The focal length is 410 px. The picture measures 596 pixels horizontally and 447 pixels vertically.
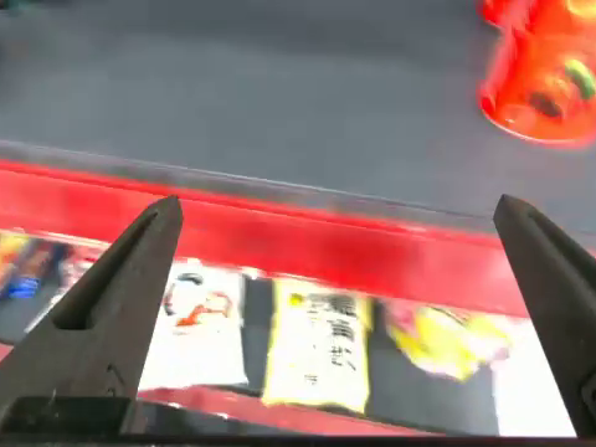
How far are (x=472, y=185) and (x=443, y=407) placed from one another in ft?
1.33

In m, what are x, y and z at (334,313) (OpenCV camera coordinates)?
(0.048, 0.117, 0.529)

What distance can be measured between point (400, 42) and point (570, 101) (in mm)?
107

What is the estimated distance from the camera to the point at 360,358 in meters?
0.51

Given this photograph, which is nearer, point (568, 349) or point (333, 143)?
point (568, 349)

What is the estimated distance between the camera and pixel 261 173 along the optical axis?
0.641ft

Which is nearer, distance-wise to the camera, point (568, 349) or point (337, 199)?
point (568, 349)

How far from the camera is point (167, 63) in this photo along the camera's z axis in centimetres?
24.0

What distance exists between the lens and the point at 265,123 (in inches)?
8.35

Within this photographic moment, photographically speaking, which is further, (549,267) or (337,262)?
(337,262)

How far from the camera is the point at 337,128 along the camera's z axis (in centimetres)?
21.1

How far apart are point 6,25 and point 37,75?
2.82 inches

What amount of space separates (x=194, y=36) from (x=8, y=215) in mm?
149

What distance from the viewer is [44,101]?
229 mm

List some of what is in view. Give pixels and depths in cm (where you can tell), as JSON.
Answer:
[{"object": "red chip can", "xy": [568, 62]}, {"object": "red rail", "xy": [319, 236], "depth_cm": 19.5}]

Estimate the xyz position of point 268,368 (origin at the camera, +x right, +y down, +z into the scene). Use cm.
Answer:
(-3.6, 18.1, 50.8)

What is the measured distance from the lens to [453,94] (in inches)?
8.86

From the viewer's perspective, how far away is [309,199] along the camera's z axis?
19.1 cm
